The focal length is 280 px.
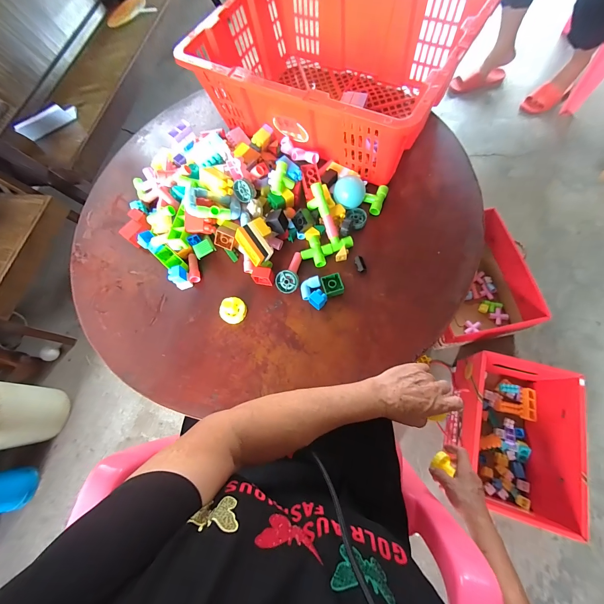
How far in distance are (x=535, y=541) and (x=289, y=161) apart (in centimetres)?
118.9

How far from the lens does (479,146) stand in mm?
1285

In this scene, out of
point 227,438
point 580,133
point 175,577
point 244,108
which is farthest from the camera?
point 580,133

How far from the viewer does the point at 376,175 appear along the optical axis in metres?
0.536

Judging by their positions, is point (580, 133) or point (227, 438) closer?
point (227, 438)

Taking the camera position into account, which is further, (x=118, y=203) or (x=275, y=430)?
(x=118, y=203)

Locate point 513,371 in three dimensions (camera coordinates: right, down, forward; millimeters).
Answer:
(610, 200, 805)

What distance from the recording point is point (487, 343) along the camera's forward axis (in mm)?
1016

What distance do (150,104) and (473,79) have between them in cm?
168.4

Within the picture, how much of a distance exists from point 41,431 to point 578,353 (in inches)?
74.45

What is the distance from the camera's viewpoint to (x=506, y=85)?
1.493m

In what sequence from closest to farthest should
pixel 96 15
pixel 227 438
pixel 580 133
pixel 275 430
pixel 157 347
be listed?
pixel 227 438 → pixel 275 430 → pixel 157 347 → pixel 580 133 → pixel 96 15

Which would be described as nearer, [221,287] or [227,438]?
[227,438]

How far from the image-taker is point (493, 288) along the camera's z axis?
999mm

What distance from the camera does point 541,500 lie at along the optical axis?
0.735 metres

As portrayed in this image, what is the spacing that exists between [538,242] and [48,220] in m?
1.898

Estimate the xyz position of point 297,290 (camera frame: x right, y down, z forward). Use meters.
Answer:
(-0.008, -0.020, 0.487)

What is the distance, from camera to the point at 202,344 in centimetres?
48.4

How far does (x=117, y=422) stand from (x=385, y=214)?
1.157m

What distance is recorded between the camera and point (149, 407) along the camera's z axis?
1.050 m

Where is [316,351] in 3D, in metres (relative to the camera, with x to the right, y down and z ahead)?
(0.023, 0.080, 0.451)

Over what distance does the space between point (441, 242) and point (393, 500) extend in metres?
0.431

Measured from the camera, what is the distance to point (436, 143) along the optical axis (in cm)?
58.0
